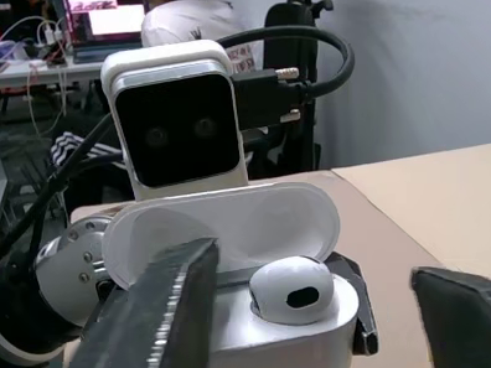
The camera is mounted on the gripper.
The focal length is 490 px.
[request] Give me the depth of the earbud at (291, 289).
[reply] 112 millimeters
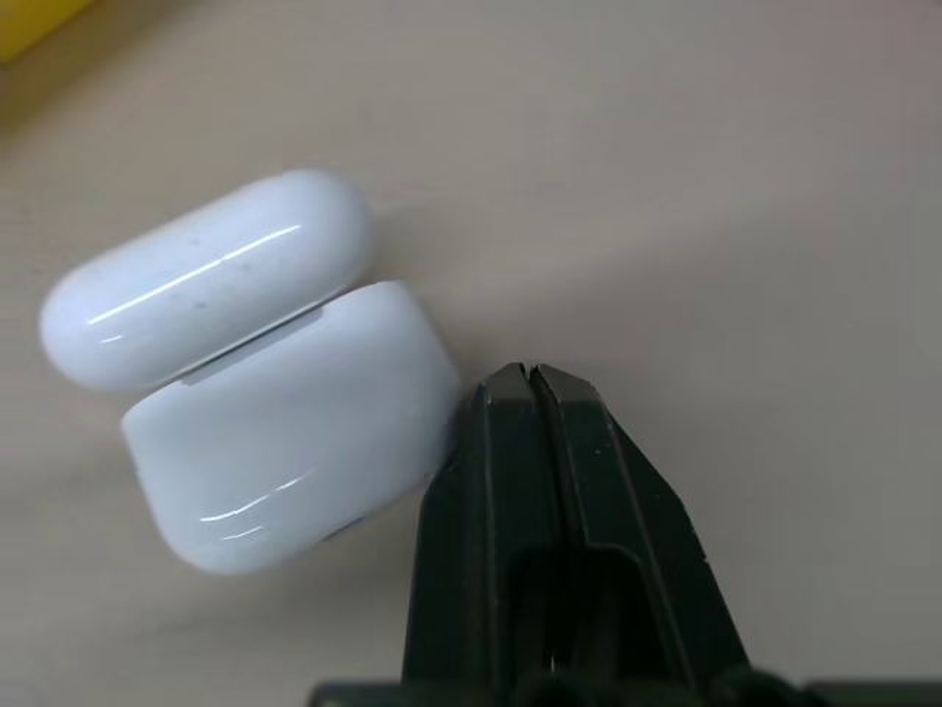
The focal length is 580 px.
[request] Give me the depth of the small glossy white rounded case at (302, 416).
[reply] 86 millimeters
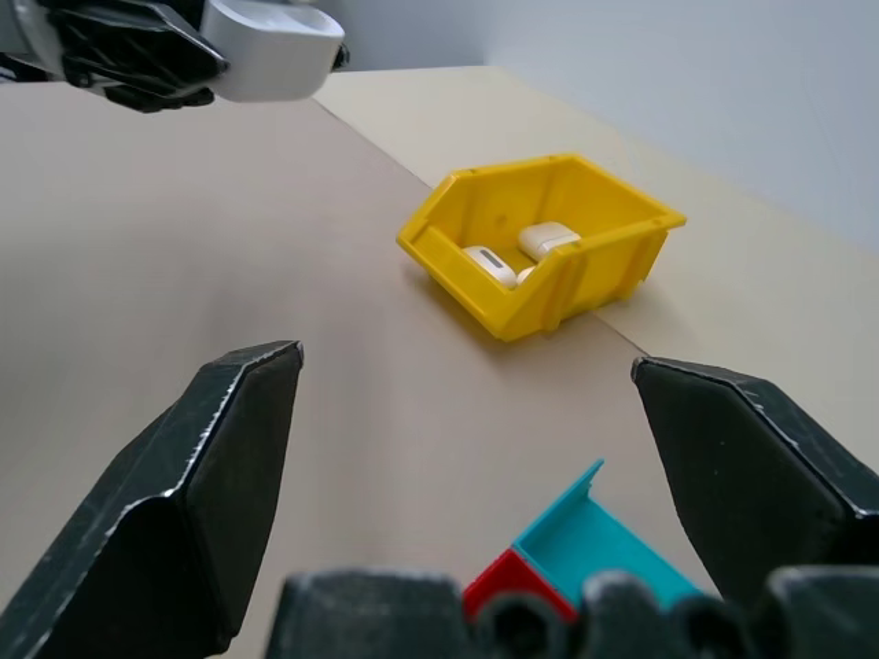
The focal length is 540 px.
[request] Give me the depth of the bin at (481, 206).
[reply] 414 millimeters
